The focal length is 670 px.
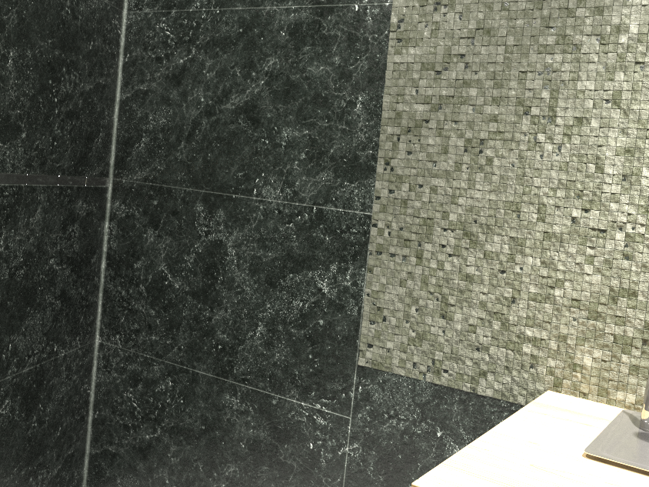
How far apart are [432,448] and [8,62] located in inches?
56.2

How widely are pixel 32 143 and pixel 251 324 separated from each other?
76 centimetres

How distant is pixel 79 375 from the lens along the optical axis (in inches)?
92.8

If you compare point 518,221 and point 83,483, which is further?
point 83,483

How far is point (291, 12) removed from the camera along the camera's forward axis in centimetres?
192

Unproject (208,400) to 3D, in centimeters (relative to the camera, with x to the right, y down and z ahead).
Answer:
(-35, 47, 213)

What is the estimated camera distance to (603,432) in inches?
47.2

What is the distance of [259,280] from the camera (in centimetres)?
201

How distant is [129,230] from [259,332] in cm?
63

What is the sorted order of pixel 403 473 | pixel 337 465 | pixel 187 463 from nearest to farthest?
1. pixel 403 473
2. pixel 337 465
3. pixel 187 463

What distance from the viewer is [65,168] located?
2123mm

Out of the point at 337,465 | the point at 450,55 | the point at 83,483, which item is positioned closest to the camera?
the point at 450,55

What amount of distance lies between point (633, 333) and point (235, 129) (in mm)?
1263

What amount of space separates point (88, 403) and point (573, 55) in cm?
193

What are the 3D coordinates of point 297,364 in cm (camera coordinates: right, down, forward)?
(-7, 34, 193)

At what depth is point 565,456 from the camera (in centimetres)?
110

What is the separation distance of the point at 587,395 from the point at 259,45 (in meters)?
1.32

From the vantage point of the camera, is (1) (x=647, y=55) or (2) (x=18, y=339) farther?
(2) (x=18, y=339)

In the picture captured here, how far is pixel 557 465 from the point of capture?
3.50 feet

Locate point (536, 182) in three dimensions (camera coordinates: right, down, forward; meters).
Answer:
(0.49, -0.14, 1.50)

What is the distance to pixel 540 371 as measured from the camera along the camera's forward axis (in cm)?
150

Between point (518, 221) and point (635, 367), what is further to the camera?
point (518, 221)

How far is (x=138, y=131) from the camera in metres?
2.30
